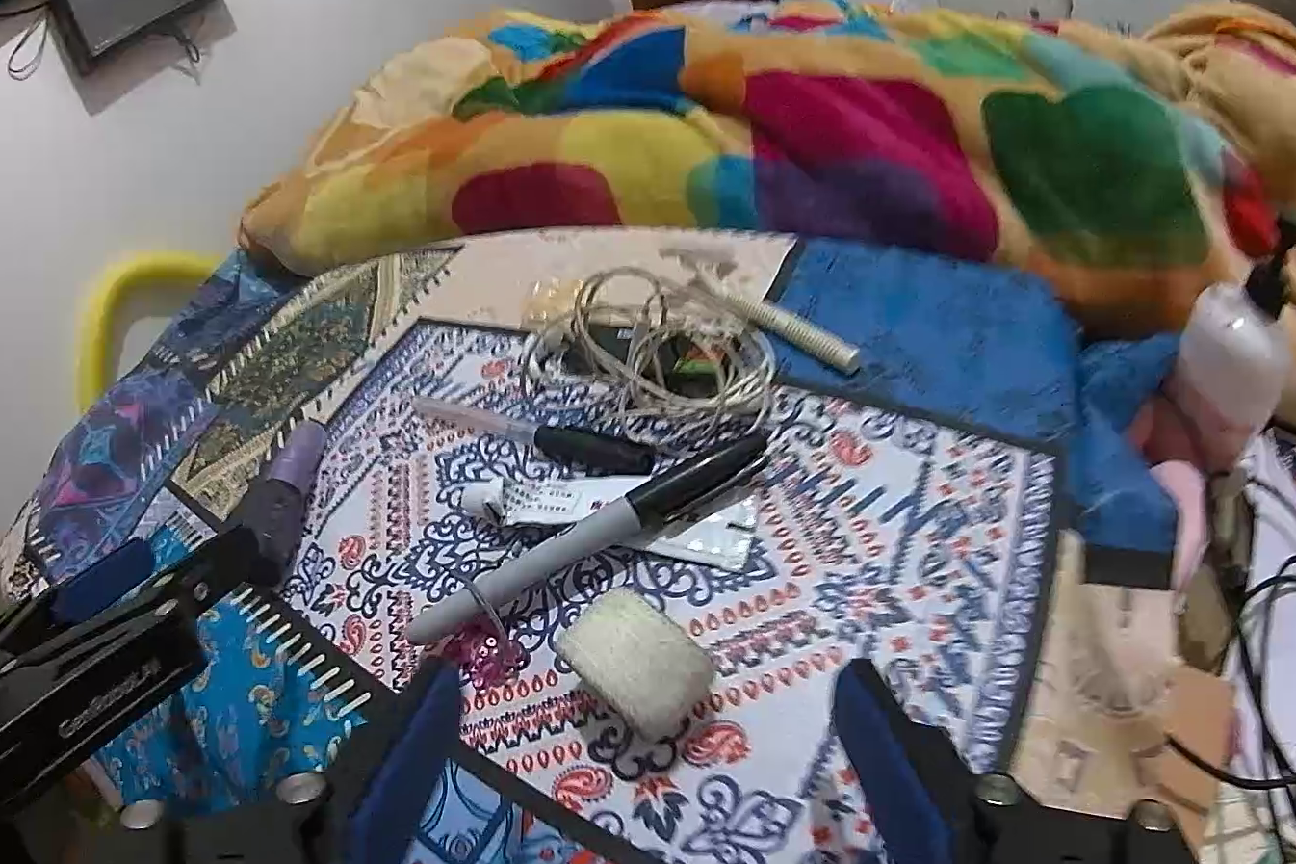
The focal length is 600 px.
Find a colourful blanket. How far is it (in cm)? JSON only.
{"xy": [935, 130], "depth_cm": 26.9}
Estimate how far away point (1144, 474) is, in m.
0.171
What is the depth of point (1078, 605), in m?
0.144
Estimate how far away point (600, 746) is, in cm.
15.9
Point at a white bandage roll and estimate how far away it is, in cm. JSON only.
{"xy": [624, 647], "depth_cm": 13.7}
